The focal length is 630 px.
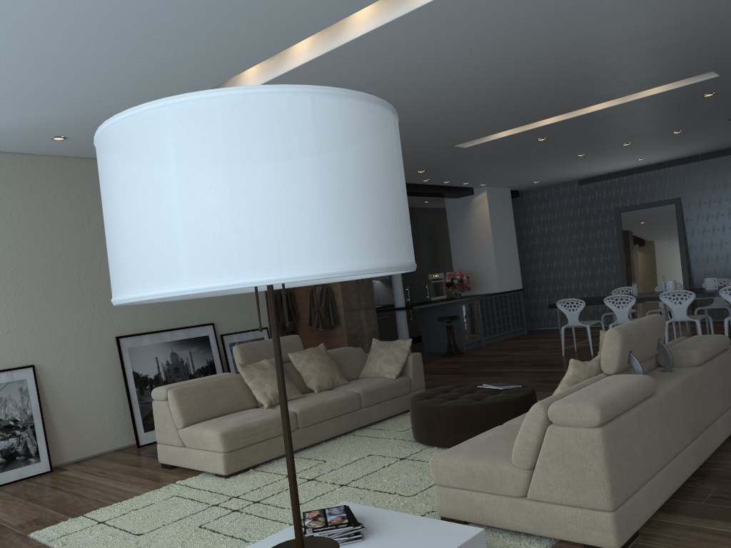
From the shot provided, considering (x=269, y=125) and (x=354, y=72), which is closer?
(x=269, y=125)

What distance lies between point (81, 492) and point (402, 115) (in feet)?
14.5

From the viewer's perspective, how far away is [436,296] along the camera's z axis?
14.5m

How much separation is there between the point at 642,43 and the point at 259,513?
4.51m

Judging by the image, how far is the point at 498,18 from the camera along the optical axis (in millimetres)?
4184

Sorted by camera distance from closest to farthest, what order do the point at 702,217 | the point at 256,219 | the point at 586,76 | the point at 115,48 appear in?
the point at 256,219
the point at 115,48
the point at 586,76
the point at 702,217

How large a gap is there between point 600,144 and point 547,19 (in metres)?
5.37

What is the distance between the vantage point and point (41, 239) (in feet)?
20.0

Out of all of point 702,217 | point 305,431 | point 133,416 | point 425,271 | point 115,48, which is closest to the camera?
point 115,48

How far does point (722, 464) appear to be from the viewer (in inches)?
152

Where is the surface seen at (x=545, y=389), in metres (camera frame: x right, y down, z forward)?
(1.96, 1.26, 6.90)

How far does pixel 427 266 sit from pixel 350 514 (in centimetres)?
1148

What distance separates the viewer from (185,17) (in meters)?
3.64

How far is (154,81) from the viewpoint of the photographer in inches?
181

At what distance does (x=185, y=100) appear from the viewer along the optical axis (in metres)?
1.16

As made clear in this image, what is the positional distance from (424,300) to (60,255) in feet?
29.7

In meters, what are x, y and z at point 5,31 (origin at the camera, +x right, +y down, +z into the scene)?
(-2.02, -1.36, 3.55)

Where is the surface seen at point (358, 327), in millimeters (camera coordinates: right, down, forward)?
(-101, 790, 9404)

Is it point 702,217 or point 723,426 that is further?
point 702,217

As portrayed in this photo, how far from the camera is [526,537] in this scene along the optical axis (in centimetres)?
311

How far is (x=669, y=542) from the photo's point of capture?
291cm

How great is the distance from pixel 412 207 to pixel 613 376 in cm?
1093

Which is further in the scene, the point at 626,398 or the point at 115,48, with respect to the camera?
the point at 115,48
